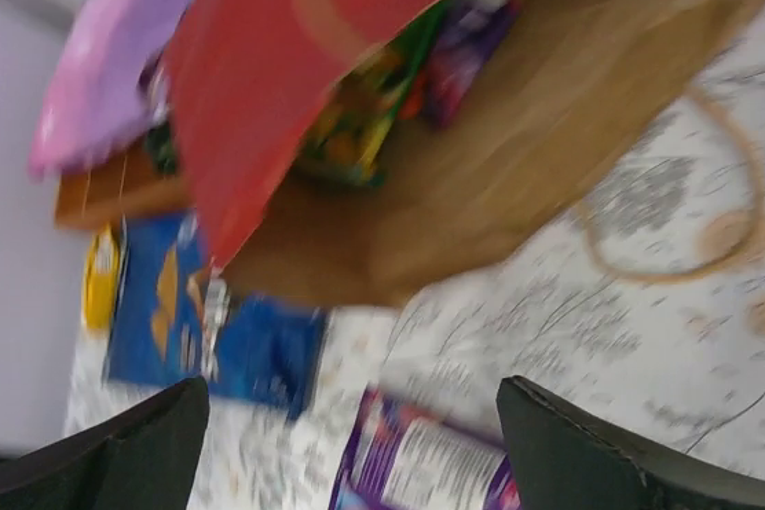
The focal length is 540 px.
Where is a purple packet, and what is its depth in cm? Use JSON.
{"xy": [478, 22], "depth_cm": 33.3}
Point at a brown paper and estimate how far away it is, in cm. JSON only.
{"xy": [593, 59], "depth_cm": 30.1}
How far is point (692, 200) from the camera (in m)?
0.261
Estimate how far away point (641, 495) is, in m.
0.076
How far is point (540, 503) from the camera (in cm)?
11.9
